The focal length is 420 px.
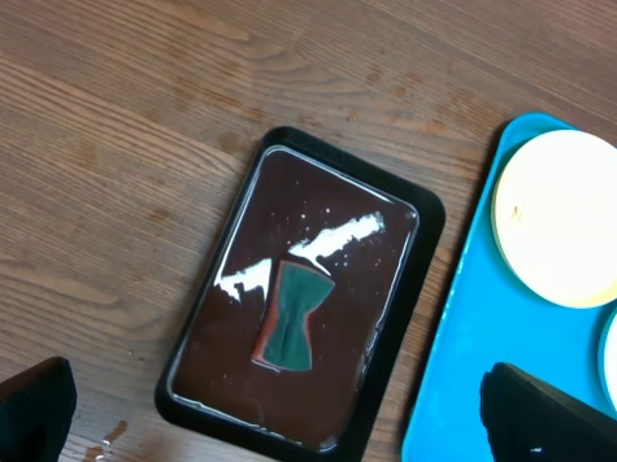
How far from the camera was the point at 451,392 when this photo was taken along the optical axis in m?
0.430

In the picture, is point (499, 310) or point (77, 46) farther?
point (499, 310)

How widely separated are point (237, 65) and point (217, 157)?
0.313ft

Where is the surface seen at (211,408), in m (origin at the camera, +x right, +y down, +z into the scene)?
(-0.088, 0.159, 0.372)

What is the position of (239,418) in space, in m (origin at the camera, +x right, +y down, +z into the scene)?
(-0.063, 0.170, 0.378)

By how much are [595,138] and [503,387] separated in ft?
1.633

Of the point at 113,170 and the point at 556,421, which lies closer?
the point at 556,421

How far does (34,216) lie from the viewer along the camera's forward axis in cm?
35.4

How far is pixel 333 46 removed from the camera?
437 mm

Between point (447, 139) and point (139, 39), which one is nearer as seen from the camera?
point (139, 39)

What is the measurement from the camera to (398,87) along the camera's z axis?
1.475 feet

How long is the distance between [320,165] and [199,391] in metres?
0.239

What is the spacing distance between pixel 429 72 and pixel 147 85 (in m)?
0.291

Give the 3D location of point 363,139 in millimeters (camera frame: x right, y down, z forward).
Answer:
(55, -93, 435)

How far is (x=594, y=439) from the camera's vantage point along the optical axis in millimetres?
66

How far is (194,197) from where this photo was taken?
15.30 inches

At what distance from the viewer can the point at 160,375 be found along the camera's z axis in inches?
14.42

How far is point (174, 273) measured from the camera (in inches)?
14.89

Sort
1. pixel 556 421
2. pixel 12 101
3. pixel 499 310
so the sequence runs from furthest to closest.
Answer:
pixel 499 310
pixel 12 101
pixel 556 421

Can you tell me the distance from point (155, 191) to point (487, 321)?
1.170 feet

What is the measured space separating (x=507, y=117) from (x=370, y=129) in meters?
0.161

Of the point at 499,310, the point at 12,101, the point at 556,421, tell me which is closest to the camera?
the point at 556,421

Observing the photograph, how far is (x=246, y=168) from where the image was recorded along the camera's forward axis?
40.3cm
